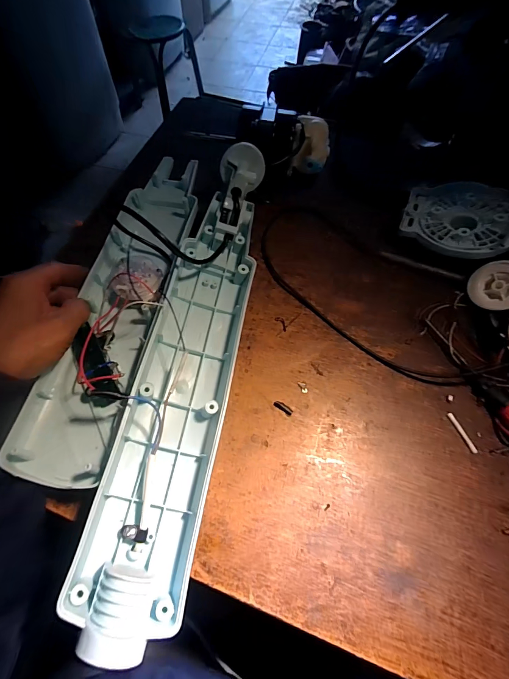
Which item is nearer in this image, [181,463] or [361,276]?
[181,463]

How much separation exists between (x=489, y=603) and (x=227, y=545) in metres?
0.205

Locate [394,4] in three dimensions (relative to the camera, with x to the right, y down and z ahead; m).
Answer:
(0.570, -1.383, 1.437)

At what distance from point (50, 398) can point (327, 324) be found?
28.3 centimetres

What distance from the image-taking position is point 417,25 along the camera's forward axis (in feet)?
4.675

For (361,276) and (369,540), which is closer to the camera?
(369,540)

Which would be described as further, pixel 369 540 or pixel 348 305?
pixel 348 305

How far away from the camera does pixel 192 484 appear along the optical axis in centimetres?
29.3

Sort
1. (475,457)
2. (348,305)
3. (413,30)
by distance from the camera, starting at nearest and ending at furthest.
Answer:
(475,457)
(348,305)
(413,30)

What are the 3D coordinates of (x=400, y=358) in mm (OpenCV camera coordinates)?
(148, 19, 366)

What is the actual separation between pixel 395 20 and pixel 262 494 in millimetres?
1954

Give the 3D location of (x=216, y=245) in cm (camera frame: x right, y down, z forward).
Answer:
(-4.4, -10.5, 37.5)

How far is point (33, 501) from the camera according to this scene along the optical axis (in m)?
0.269

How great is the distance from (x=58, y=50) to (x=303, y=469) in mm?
1828

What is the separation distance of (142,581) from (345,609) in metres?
0.155

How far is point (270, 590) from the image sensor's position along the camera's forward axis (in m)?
0.269

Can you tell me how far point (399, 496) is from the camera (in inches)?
12.10

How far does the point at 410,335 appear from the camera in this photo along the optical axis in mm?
376

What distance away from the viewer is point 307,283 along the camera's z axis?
15.71 inches

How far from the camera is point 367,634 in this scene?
264 mm

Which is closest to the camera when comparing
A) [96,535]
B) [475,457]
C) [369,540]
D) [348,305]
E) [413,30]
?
[96,535]

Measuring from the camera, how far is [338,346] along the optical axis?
36.6 cm

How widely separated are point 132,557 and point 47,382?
163 mm
